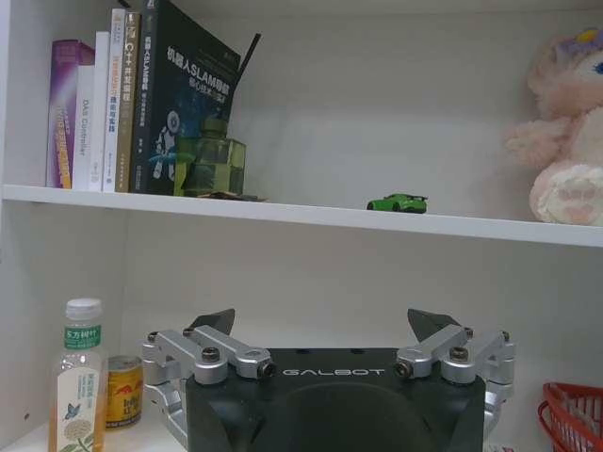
<question>What is the distance between the camera and point (246, 371)? [millimeters] Answer in JSON.</question>
<answer>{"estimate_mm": 125}</answer>
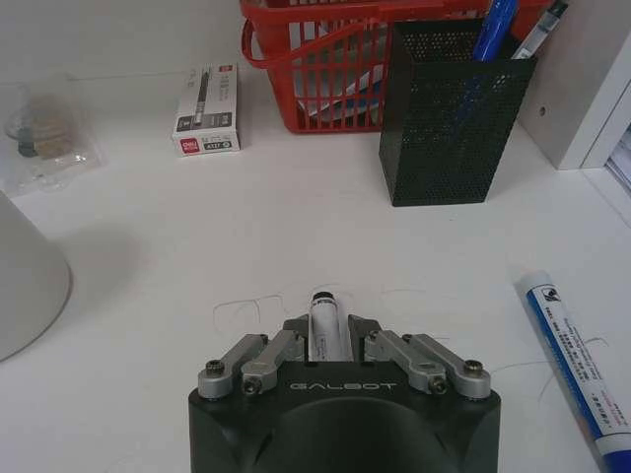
<question>What is the distance between the camera and point (25, 293)? [millimeters] Answer in JSON.</question>
<answer>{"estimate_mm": 215}</answer>
